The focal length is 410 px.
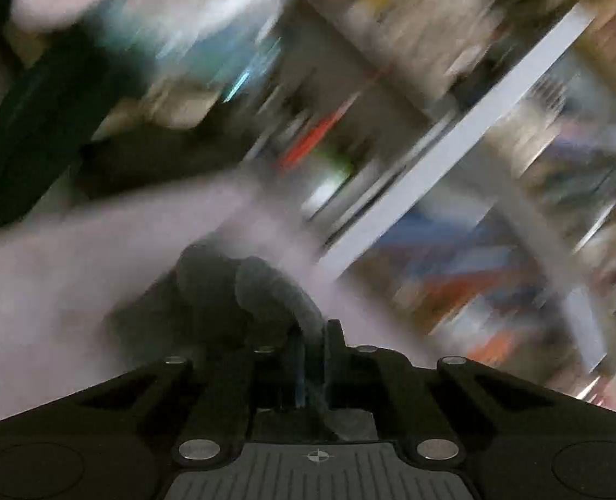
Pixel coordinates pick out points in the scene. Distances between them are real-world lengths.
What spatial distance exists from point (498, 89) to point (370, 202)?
275 mm

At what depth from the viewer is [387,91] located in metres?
0.828

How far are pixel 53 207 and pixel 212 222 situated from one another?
0.158 m

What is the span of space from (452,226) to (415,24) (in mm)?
349

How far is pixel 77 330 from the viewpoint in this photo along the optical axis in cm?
17.2

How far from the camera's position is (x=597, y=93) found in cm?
52.7

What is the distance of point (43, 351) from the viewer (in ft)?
0.481

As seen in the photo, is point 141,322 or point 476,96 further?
point 476,96

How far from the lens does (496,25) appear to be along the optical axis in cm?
61.8

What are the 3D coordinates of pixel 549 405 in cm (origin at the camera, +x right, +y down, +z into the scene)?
(4.5, 3.0, 6.3)

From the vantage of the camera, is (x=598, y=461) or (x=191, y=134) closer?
(x=598, y=461)

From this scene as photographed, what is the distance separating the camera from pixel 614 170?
24.32 inches

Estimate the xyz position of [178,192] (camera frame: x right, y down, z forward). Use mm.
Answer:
(-128, -56, 387)

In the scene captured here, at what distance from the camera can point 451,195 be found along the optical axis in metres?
0.622

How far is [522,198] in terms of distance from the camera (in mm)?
651

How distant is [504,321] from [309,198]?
43.8 cm

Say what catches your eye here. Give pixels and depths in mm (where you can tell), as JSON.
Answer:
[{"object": "grey knit garment", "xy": [231, 292]}, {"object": "white post", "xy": [471, 139], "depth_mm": 557}]

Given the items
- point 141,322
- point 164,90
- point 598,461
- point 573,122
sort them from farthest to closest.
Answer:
point 573,122 → point 164,90 → point 141,322 → point 598,461
